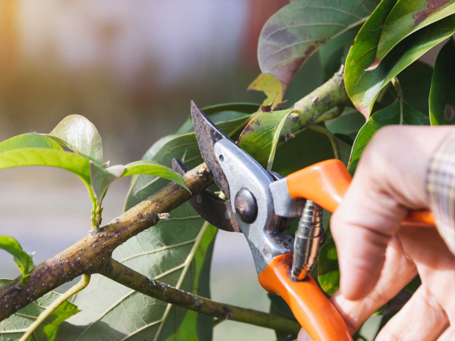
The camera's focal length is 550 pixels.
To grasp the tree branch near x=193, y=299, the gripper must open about 0.7 cm.
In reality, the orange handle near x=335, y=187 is 2.0 cm wide.
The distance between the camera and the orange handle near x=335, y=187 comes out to 22.2 cm.
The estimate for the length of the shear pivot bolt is 1.6 cm.
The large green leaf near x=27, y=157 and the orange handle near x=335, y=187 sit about 12.2 cm from each other.
